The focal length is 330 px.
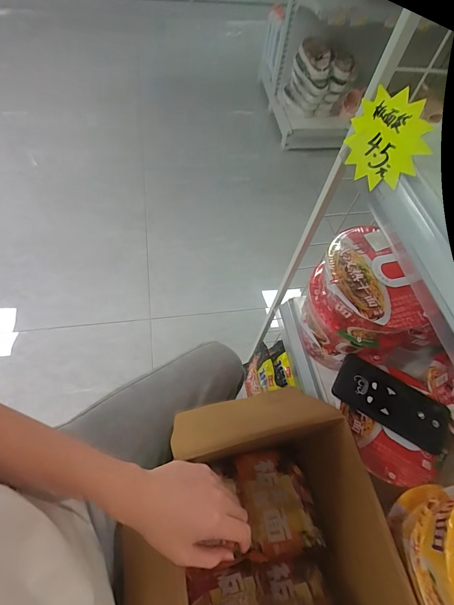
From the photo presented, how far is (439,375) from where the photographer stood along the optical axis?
524 millimetres

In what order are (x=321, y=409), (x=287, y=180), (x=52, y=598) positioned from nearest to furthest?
1. (x=52, y=598)
2. (x=321, y=409)
3. (x=287, y=180)

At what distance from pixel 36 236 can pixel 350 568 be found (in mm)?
1498

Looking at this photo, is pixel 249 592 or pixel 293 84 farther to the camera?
pixel 293 84

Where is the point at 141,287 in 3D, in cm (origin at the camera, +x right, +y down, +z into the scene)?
(-32.4, -5.8, 125.4)

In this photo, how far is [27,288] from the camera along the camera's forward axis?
121.8 centimetres

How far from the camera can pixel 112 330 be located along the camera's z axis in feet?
3.790

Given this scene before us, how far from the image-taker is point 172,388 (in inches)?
20.10

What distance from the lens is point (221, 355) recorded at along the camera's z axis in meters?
0.565

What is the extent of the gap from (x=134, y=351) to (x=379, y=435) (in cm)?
84.9

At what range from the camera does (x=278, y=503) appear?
1.721 feet

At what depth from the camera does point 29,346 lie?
1.107 m

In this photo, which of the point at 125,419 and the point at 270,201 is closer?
the point at 125,419

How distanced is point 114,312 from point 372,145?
102.5 centimetres

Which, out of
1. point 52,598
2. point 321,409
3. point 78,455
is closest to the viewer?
point 52,598

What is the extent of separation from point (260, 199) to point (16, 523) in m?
1.582

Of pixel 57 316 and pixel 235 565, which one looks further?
pixel 57 316

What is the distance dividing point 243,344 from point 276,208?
0.700m

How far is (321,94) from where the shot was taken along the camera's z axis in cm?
159.2

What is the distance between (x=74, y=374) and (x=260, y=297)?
2.303 ft

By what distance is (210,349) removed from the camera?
0.578 metres

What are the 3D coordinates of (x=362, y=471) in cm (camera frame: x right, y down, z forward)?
(17.5, 21.8, 42.6)

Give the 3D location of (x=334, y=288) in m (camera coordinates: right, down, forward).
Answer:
(0.139, -0.018, 0.429)
